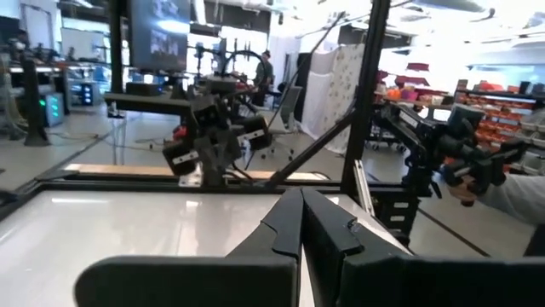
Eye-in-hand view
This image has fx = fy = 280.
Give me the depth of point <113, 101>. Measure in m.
1.136 m
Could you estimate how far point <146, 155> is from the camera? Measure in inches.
124.8 in
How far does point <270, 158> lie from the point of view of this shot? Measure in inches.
143.0 in
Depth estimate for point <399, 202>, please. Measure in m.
0.793 m
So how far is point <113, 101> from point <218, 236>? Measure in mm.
930 mm
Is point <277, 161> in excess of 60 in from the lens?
yes
